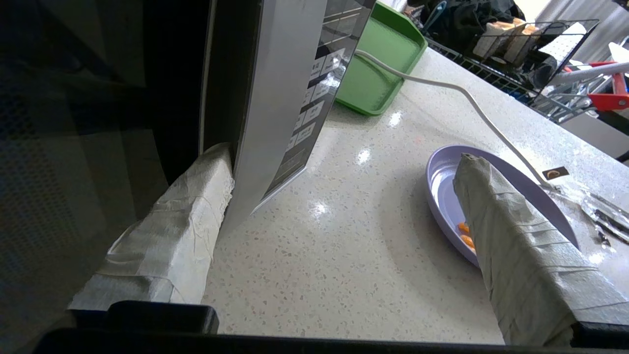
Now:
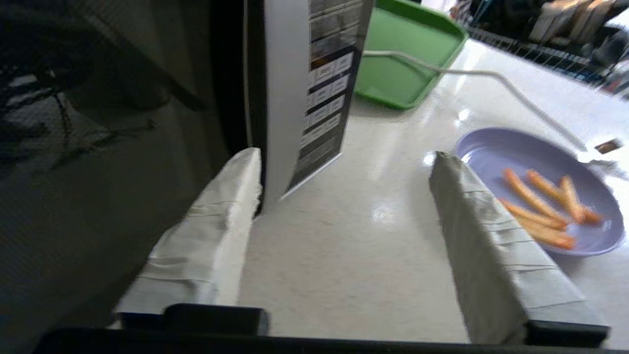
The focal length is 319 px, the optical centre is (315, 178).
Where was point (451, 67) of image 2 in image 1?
[411, 73]
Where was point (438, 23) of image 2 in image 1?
[401, 27]
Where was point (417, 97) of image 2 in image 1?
[383, 104]
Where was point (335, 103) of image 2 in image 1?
[314, 110]
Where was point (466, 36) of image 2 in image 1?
[425, 44]
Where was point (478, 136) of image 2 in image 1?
[447, 153]
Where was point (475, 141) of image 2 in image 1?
[444, 158]
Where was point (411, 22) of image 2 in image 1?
[374, 22]
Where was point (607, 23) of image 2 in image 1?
[541, 50]
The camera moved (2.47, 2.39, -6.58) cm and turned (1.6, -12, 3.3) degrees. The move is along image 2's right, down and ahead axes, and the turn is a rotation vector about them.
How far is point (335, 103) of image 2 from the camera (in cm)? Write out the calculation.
In image 1: (314, 110)
Lens distortion: small
With the camera's turn undone = (314, 110) rotated by (-1.6, 12, -3.3) degrees = (378, 116)
Disparity in x = 378 - 335 = 43 px
Pixels from centre = 378 - 315 = 63 px
Depth = (focal length × move right - pixels from centre × move ahead) / disparity = (319 × 2.47 - 63 × (-6.58)) / 43 = (787.93 - (-414.54)) / 43 = 1202.47 / 43 = 28.0 cm
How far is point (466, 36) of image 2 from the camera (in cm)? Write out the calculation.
In image 1: (425, 44)
Lens distortion: small
With the camera's turn undone = (425, 44) rotated by (-1.6, 12, -3.3) degrees = (496, 33)
Disparity in x = 496 - 466 = 30 px
Pixels from centre = 496 - 315 = 181 px
Depth = (focal length × move right - pixels from centre × move ahead) / disparity = (319 × 2.47 - 181 × (-6.58)) / 30 = (787.93 - (-1190.98)) / 30 = 1978.91 / 30 = 66.0 cm
